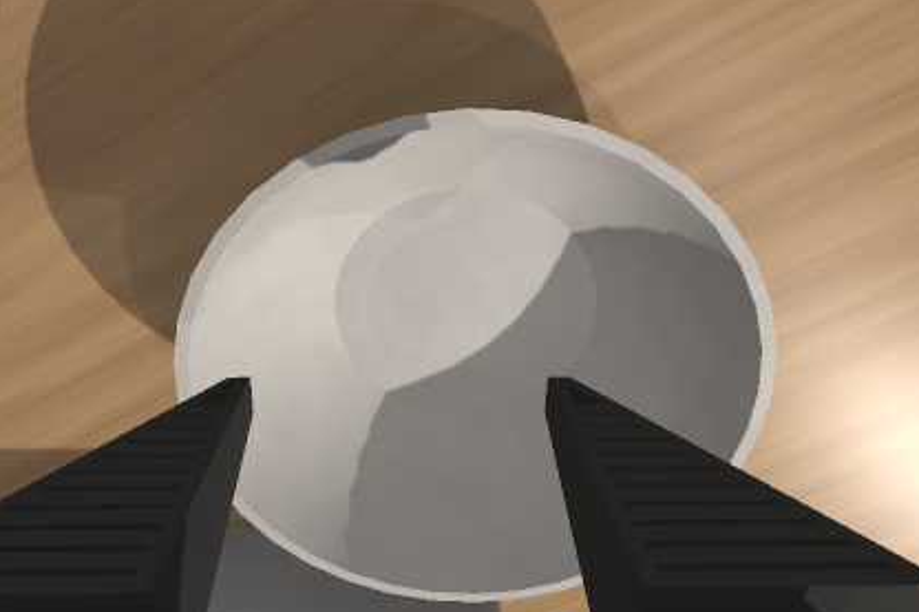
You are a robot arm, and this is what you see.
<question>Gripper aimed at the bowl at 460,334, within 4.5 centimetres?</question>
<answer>yes</answer>
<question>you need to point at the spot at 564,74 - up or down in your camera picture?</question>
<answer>In the gripper's camera frame, the direction toward the spot at 564,74 is up.</answer>
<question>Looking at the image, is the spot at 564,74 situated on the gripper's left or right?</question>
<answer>Relative to the end effector, the spot at 564,74 falls on the right.</answer>
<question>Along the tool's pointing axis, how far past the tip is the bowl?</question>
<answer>For the fingertips to be even with the bowl, the arm must advance 5.8 centimetres.</answer>
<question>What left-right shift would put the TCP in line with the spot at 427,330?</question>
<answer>The off-center distance of the spot at 427,330 from the gripper centerline is 0.7 centimetres right.</answer>
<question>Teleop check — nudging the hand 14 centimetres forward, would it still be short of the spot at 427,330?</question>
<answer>no</answer>
